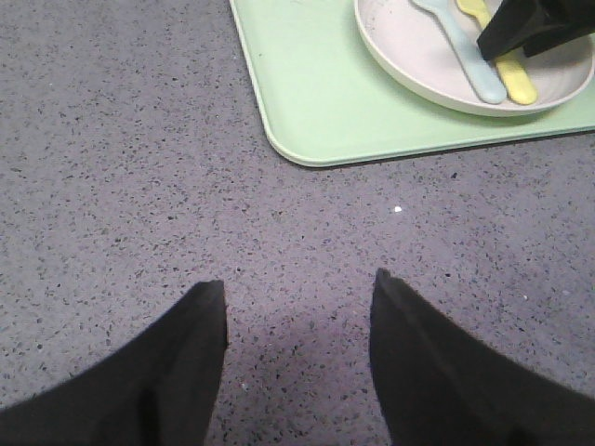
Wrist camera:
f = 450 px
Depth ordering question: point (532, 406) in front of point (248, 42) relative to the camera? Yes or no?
yes
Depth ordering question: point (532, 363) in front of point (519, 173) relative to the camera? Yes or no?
yes
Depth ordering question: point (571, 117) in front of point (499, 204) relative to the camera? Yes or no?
no
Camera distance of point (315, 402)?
approx. 23.1 cm
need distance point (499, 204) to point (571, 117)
approx. 11.5 cm
